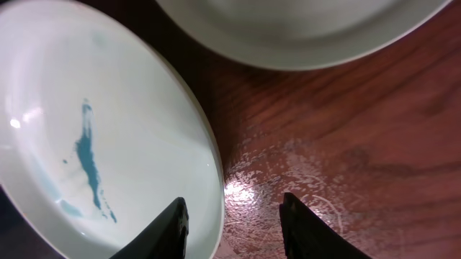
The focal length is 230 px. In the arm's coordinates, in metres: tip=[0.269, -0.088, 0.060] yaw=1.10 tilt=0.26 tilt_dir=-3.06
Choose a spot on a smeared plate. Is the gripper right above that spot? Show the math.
Smeared plate: at (94, 158)
Going straight down, the gripper lands at: (242, 158)
Gap right in the image: about -0.101 m
Gap up in the image: about -0.001 m
Image right, in the arm's axes = (cos(yaw), sin(yaw)) = (cos(1.10), sin(1.10)) = (0.454, 0.891)
Image up, in the arm's axes = (-sin(yaw), cos(yaw)) = (-0.891, 0.454)
Move = gap right * image right + gap up * image up = -0.101 * (0.454, 0.891) + (-0.001) * (-0.891, 0.454) = (-0.045, -0.090) m
Goal = tip + move = (0.269, -0.088) + (-0.045, -0.090) = (0.224, -0.178) m
Distance to move = sqrt((-0.045)^2 + (-0.090)^2) = 0.101 m
Lined up (within 0.02 m)? 0.101 >= 0.02, so no
